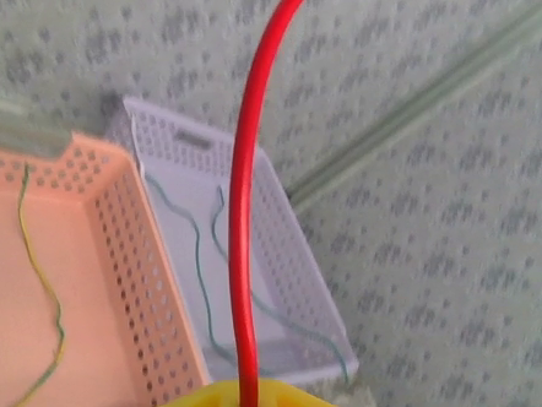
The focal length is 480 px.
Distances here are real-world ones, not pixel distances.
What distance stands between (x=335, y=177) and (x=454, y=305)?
30.4cm

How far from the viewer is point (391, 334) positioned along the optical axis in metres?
0.790

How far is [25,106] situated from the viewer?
20.87 inches

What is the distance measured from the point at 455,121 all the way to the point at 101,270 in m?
0.598

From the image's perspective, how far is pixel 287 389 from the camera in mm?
84

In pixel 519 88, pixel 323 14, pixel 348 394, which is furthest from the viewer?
pixel 519 88

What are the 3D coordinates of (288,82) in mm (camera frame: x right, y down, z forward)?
(24, -169, 687)

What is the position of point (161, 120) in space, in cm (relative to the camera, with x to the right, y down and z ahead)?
(-13.1, -9.8, 57.0)

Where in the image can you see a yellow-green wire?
(60, 340)

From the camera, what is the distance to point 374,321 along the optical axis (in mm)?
811

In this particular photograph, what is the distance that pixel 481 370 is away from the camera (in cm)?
70.0

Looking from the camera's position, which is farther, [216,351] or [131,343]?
[216,351]

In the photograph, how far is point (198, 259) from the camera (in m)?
0.587

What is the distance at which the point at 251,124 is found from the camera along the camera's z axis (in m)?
0.072

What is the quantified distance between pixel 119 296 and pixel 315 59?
1.352ft

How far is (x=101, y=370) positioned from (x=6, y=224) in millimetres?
155

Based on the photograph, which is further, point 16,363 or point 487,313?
point 487,313

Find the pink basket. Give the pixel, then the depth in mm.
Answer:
(147,302), 424 mm

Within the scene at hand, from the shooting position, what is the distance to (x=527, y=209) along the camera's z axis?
705 mm
